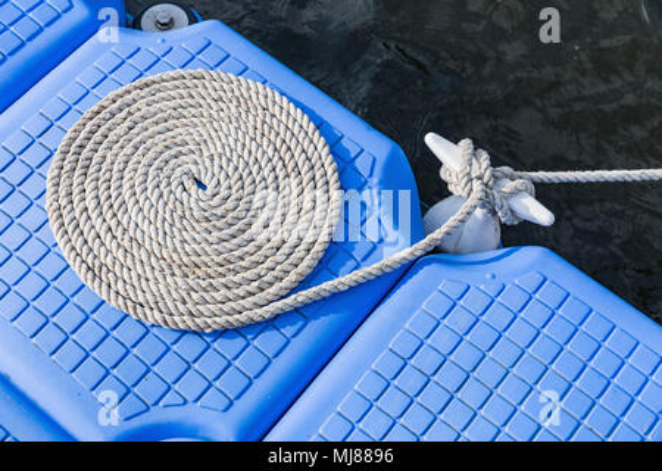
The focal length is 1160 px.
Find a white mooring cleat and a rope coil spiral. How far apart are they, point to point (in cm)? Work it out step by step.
White mooring cleat: pixel (481, 218), depth ≈ 164.5 cm
Rope coil spiral: pixel (194, 197), depth ≈ 160.5 cm
Difference across the image ≈ 40.1 cm
Depth difference = 164.5 − 160.5 = 4.0 cm
Distance = √(difference across the image² + depth difference²) = √(40.1² + 4.0²) = 40.3 cm
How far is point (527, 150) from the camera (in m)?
2.100
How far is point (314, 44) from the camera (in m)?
2.179
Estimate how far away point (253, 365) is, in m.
1.523
